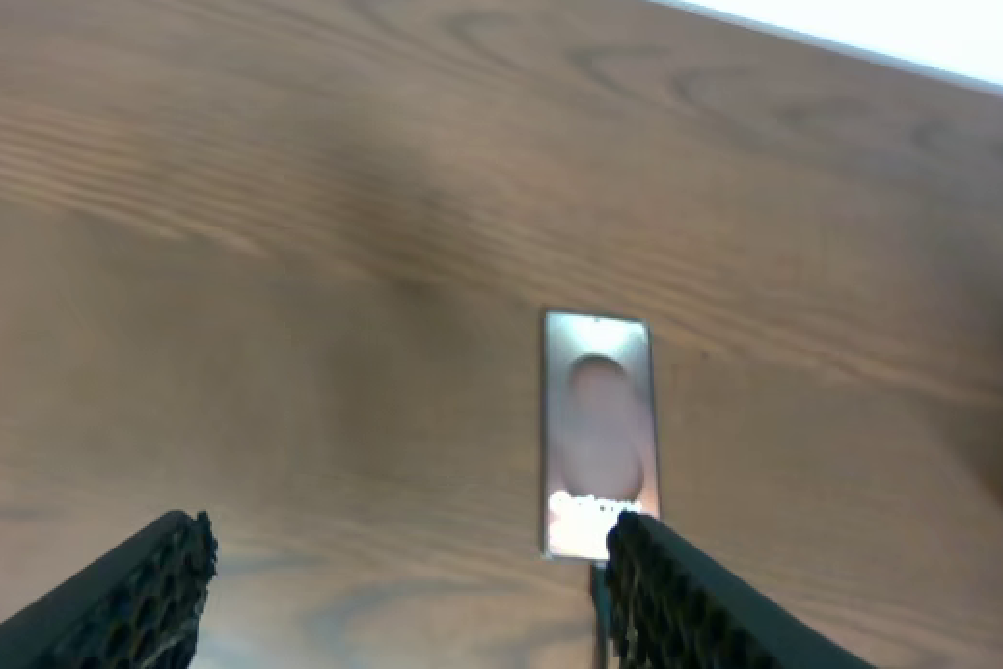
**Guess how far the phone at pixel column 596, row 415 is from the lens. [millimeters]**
416

